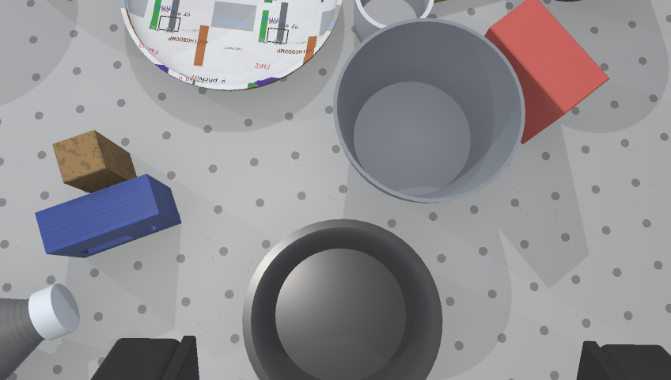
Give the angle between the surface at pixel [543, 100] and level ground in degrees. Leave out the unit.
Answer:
90
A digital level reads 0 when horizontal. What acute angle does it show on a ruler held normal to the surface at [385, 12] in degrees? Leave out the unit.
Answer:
90
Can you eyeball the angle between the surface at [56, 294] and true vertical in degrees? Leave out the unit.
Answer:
0
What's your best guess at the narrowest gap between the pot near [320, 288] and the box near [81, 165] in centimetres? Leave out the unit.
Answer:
10
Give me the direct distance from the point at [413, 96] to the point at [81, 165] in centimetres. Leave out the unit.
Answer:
21
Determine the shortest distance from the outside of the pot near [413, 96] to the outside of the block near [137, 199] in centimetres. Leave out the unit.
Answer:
11
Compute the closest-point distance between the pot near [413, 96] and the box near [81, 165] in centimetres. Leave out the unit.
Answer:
13
